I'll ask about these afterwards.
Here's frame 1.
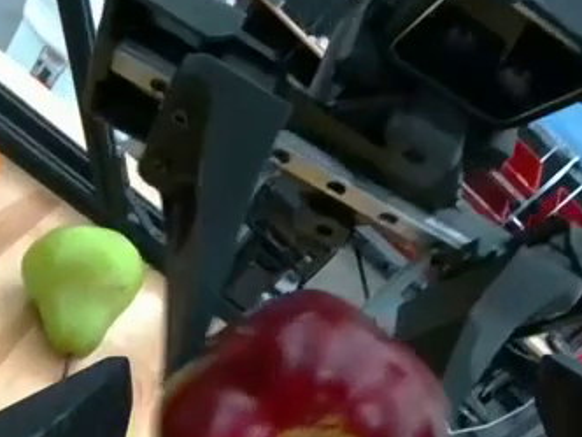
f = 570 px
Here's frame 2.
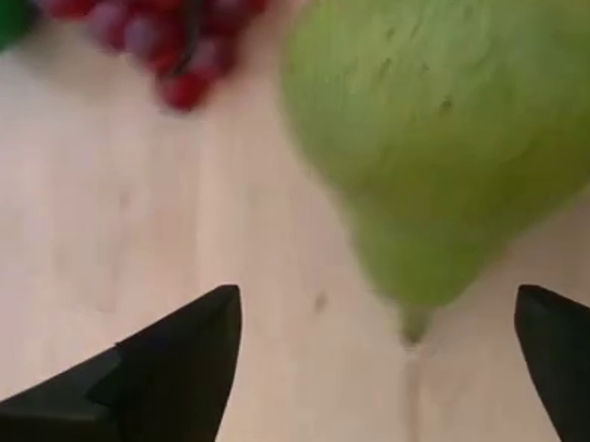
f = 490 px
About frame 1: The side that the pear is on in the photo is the left.
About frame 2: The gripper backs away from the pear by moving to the left.
